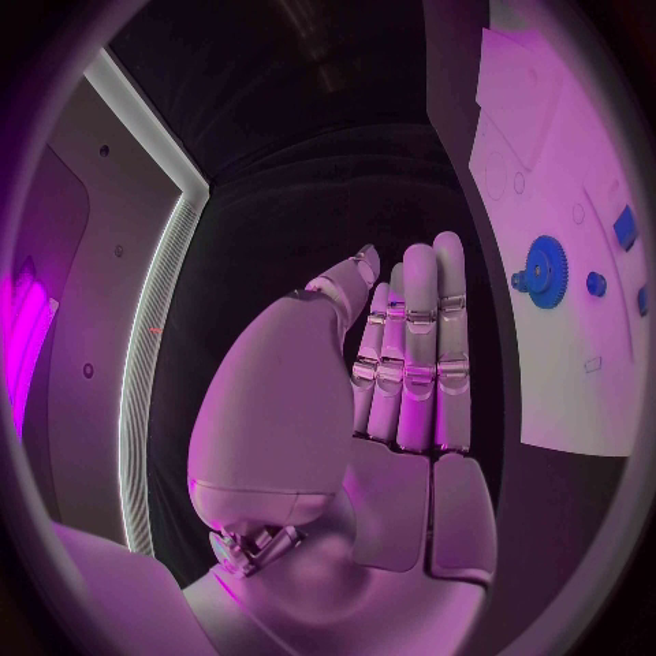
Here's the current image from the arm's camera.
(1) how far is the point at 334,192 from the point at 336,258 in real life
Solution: 0.308m
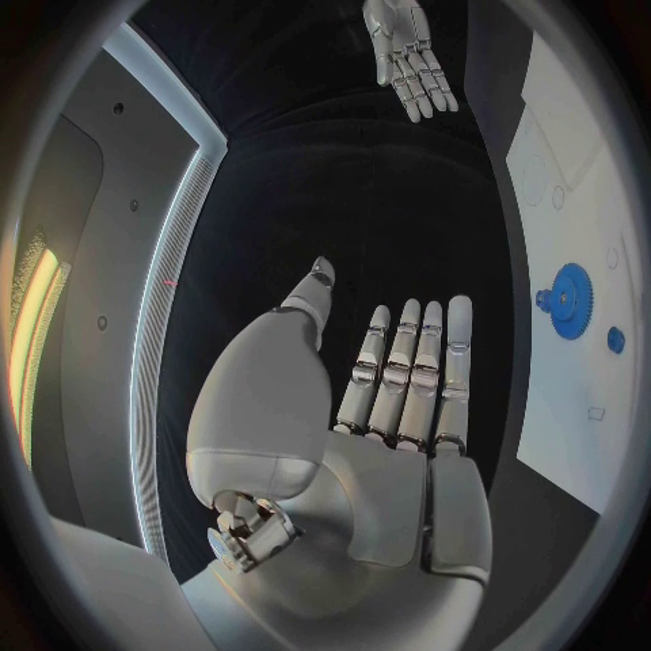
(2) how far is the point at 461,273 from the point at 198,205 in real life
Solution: 1.748m
